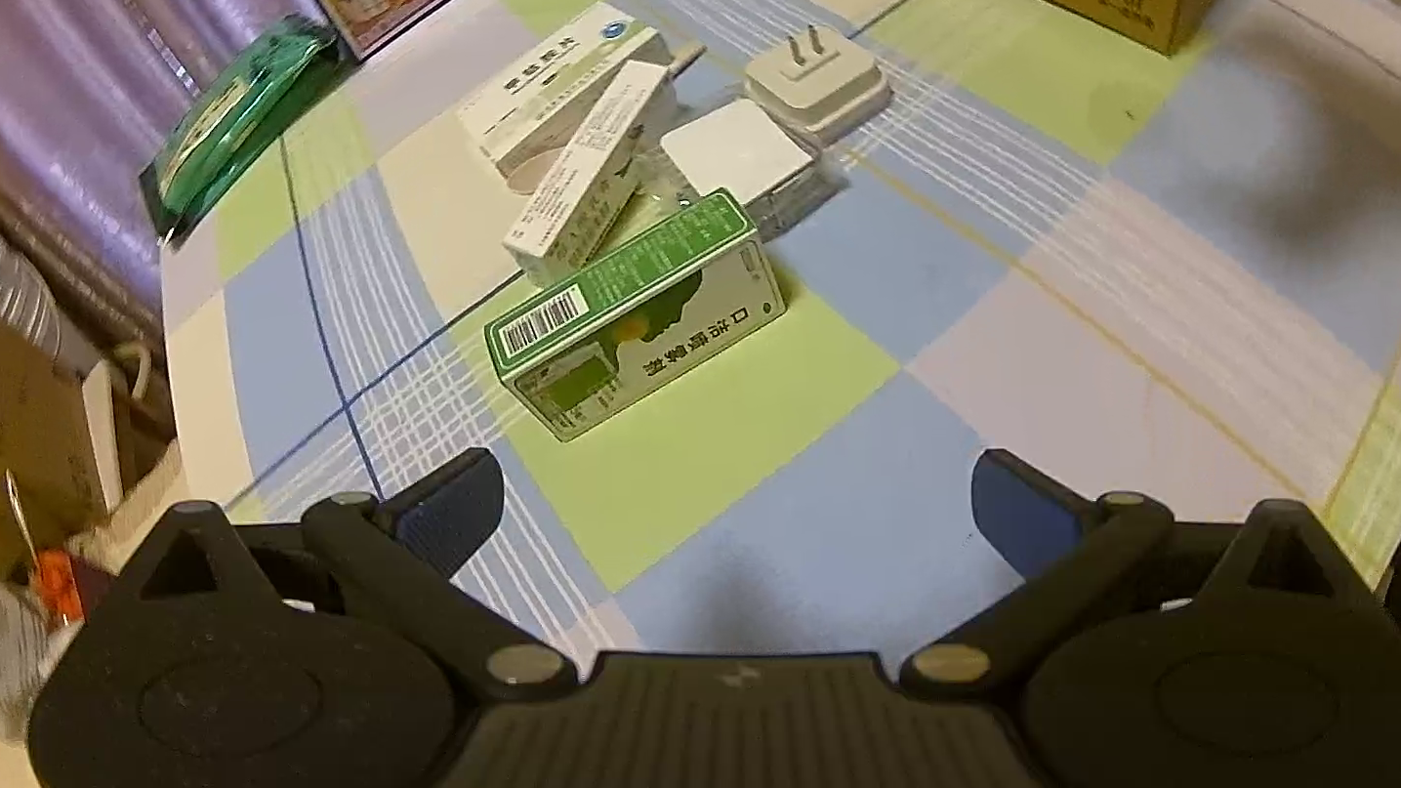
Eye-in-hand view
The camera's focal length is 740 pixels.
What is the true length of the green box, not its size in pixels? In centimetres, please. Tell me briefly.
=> It comes to about 11.3 cm.
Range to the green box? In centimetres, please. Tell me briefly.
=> It's about 27.7 cm away.
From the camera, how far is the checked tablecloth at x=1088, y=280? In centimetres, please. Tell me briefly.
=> Estimated at 29.1 cm.
